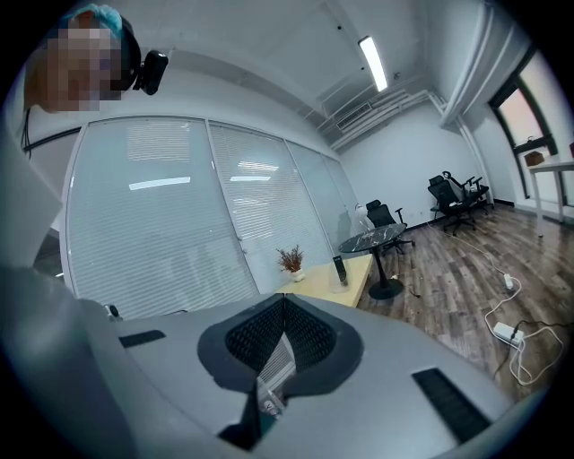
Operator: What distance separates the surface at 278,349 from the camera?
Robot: 33.0 in
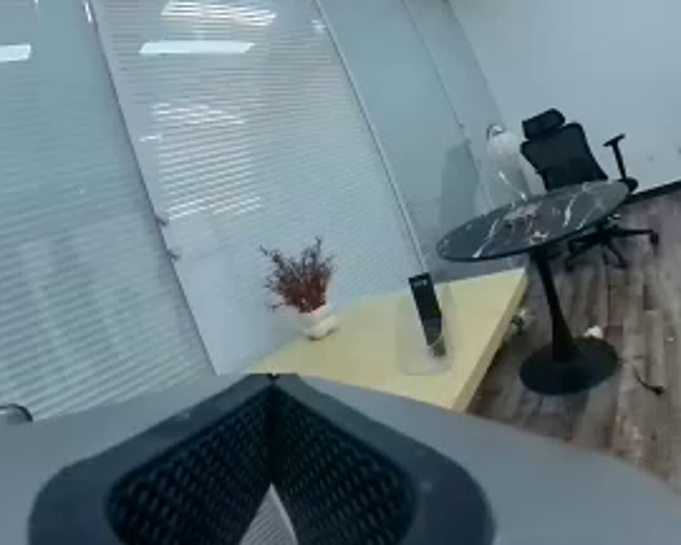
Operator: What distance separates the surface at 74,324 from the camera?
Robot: 29.6 in
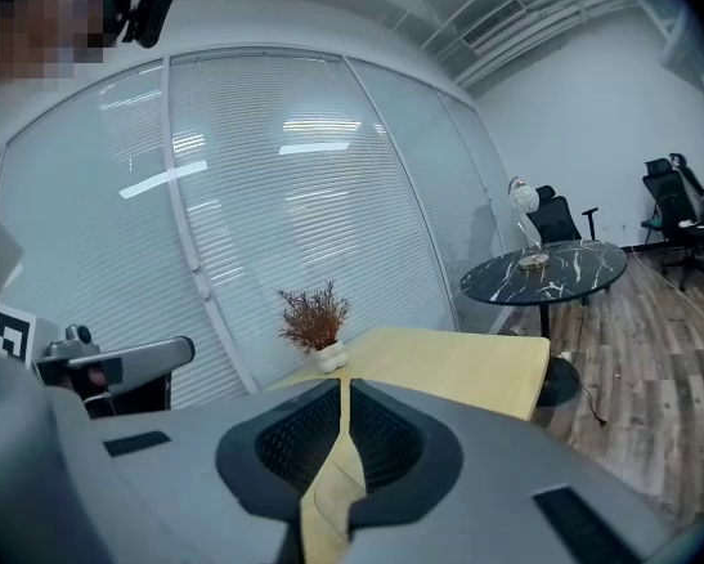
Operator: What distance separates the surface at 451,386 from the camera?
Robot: 13.1 in
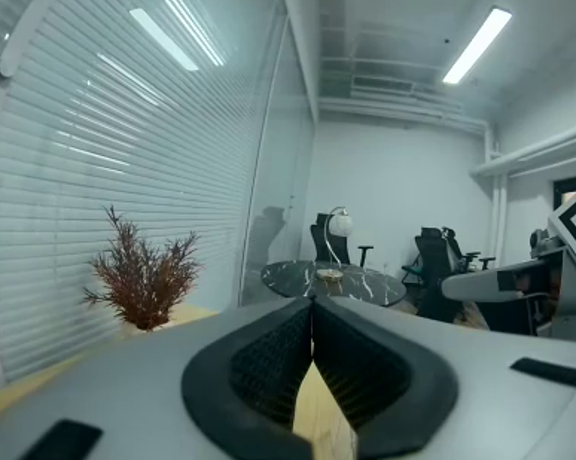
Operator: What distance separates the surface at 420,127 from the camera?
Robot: 120.8 in
